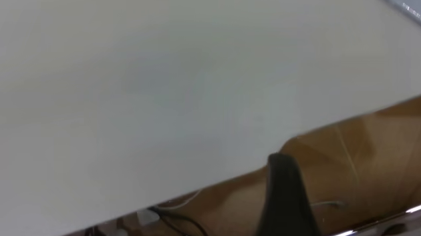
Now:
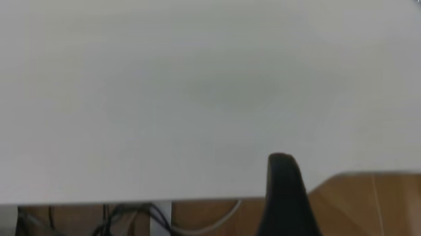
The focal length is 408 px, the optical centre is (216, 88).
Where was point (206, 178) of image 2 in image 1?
[179, 177]
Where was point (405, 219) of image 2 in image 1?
[364, 136]
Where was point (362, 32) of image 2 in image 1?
[282, 0]
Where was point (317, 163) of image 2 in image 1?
[273, 133]
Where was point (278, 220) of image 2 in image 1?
on the gripper
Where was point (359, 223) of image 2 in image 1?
[326, 151]
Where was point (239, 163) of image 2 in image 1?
[206, 154]
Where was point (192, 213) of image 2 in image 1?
hidden
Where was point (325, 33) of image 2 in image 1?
[250, 9]
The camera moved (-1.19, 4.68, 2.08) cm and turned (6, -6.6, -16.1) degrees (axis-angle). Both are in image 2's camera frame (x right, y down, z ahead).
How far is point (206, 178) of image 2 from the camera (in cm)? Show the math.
Match in image 1: (179, 177)
Lens distortion: small
Corrected for the turn = (179, 177) rotated by (-6, 6.6, 16.1) degrees = (195, 214)
Disparity in y = 214 - 178 = 36 px
Pixels from centre = 214 - 88 = 126 px
Depth = (focal length · move down - pixels from centre · move ahead) / disparity = (408 · 4.68 - 126 · 2.08) / 36 = (1909.44 - 262.08) / 36 = 1647.36 / 36 = 45.8 cm
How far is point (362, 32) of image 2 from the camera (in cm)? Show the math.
Match in image 1: (282, 0)
Lens distortion: small
Corrected for the turn = (282, 0) rotated by (-6, 6.6, 16.1) degrees = (346, 70)
Disparity in y = 70 - 32 = 38 px
Pixels from centre = 70 - 88 = -18 px
Depth = (focal length · move down - pixels from centre · move ahead) / disparity = (408 · 4.68 - (-18) · 2.08) / 38 = (1909.44 - (-37.44)) / 38 = 1946.88 / 38 = 51.2 cm
